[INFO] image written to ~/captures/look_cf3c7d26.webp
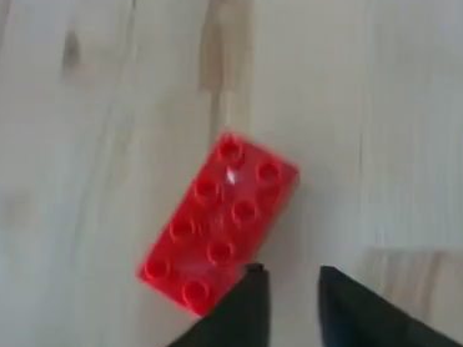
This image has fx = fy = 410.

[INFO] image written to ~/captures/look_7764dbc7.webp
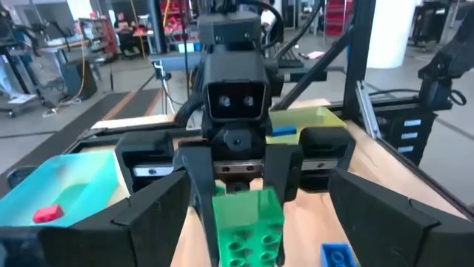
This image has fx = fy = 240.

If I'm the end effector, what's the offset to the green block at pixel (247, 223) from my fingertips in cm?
1cm to the left / 2cm down / 1cm back

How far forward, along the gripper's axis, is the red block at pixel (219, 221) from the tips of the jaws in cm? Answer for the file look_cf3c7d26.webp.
Approximately 4cm

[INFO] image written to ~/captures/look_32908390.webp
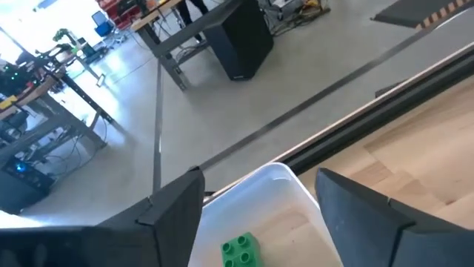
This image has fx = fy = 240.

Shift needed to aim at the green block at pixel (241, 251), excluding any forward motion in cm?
1cm to the left / 12cm down

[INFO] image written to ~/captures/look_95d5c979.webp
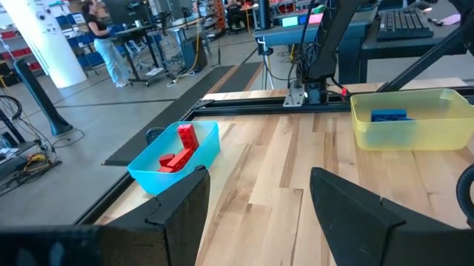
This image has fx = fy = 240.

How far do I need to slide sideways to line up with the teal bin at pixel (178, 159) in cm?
14cm to the left

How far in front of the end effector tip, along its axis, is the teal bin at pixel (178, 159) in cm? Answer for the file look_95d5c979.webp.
Approximately 36cm

